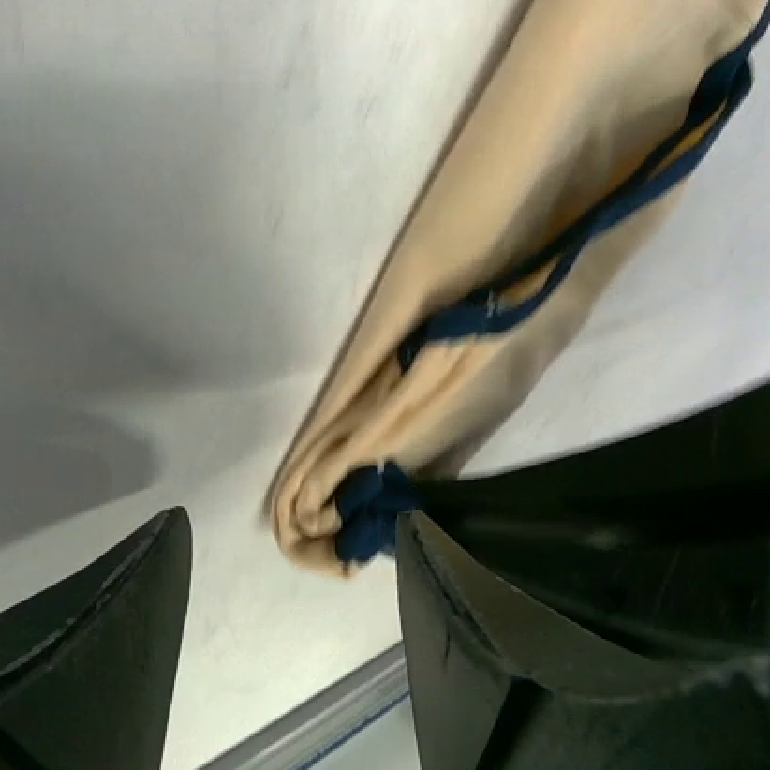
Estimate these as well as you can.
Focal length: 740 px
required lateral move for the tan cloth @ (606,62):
right
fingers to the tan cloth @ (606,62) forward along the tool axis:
9cm
